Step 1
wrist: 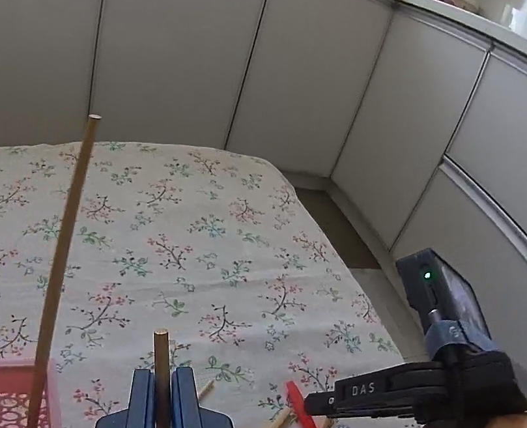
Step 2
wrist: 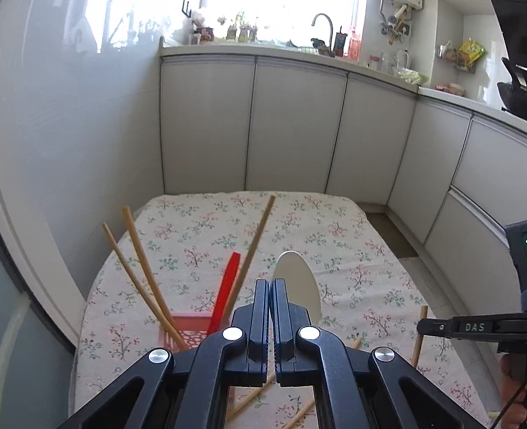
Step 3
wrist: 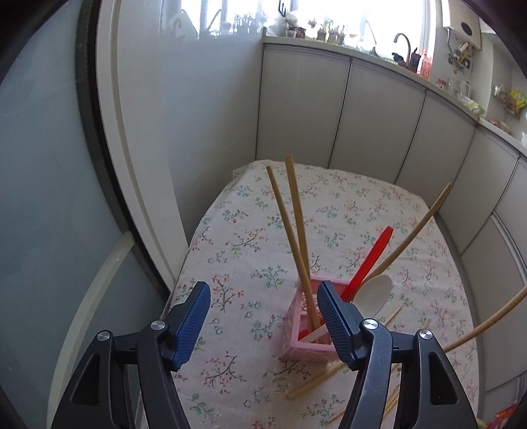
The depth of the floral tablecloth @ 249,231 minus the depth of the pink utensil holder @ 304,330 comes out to 16.1 cm.
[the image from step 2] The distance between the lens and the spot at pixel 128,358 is 24.8 cm.
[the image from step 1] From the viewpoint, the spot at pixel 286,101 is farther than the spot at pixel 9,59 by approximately 36.7 cm.
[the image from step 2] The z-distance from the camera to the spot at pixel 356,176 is 116.7 cm.
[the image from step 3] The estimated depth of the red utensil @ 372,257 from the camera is 18.2 cm.
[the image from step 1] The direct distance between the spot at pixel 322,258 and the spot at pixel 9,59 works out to 86.7 cm.
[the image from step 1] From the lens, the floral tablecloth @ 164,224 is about 49.0 cm away.
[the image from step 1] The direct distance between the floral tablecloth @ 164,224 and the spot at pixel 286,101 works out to 79.1 cm.
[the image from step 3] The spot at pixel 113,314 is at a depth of 16.1 cm.
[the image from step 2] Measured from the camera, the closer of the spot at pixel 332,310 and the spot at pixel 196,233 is the spot at pixel 332,310.
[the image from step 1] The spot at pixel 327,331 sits 43.1 cm from the camera.
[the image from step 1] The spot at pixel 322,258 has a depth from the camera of 54.4 cm.
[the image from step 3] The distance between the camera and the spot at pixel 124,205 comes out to 15.6 cm.
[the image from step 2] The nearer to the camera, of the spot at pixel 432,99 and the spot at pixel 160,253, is the spot at pixel 160,253.
